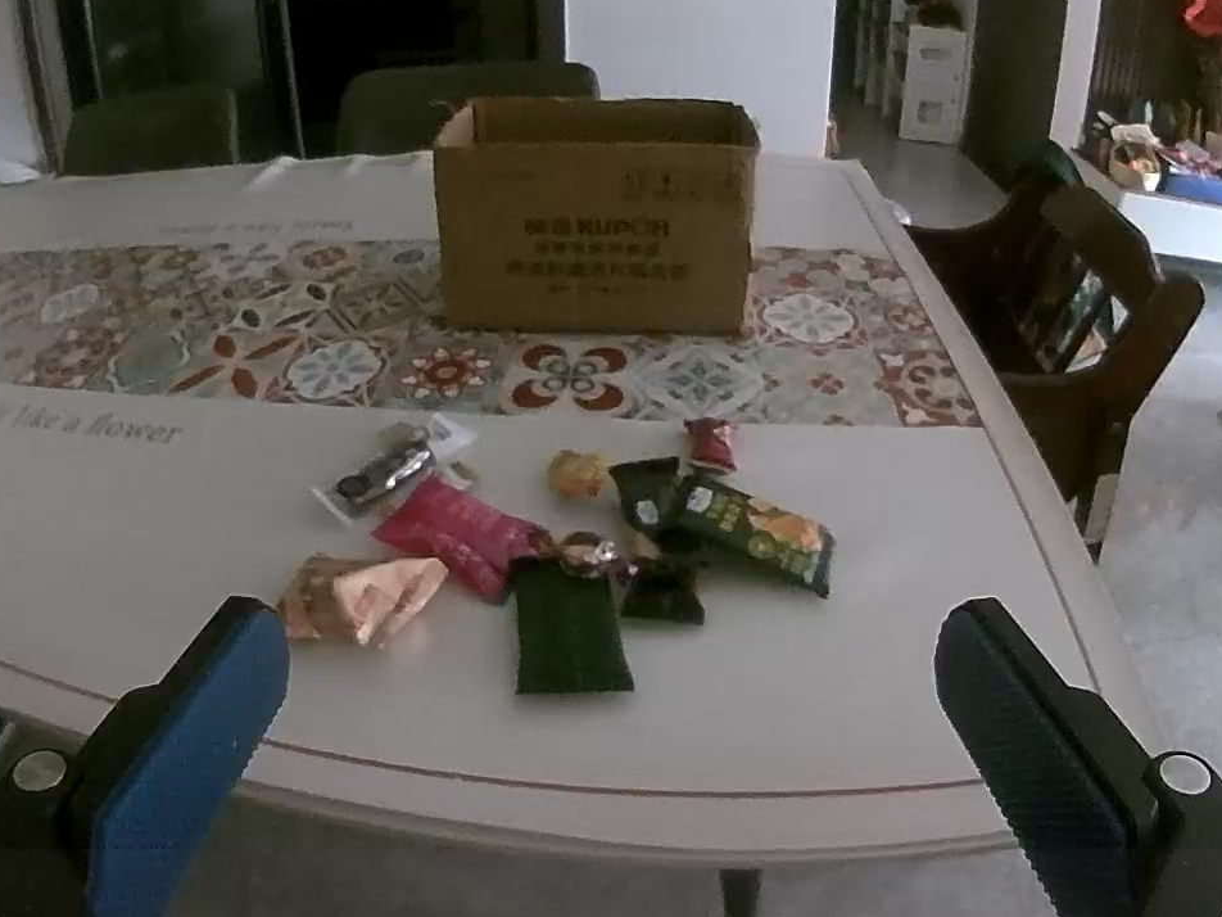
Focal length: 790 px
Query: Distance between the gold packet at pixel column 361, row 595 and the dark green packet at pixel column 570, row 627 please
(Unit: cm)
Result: Straight line: 10.1 cm.
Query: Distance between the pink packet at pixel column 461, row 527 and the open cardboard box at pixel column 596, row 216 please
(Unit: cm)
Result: Straight line: 25.3 cm.
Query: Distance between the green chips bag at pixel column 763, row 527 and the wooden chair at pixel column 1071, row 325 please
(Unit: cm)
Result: Straight line: 57.7 cm.
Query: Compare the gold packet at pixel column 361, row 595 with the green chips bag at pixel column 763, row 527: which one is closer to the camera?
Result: The gold packet is closest.
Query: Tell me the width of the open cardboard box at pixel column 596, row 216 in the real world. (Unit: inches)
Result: Best guess: 9.0 in.
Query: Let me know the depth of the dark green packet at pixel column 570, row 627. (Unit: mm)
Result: Depth: 364 mm.
